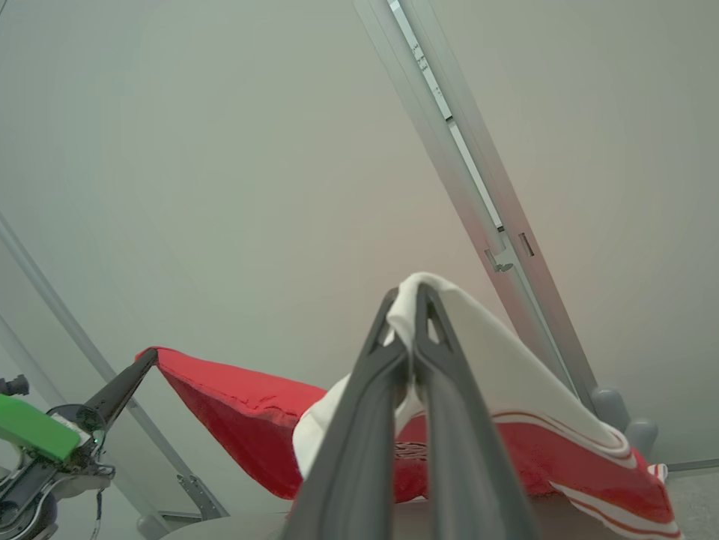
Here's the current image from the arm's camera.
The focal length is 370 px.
Q: What's the z-distance of pixel x=478, y=47 from the camera (m)? A rough figure will do. Number only.
A: 0.42
Q: Where along the depth axis is pixel x=380, y=80, counting from the camera (m)? A rough figure will do. Number only.
A: 0.48
Q: distance camera pixel x=137, y=465
Use m. A rough figure will do. Number only.
A: 1.01
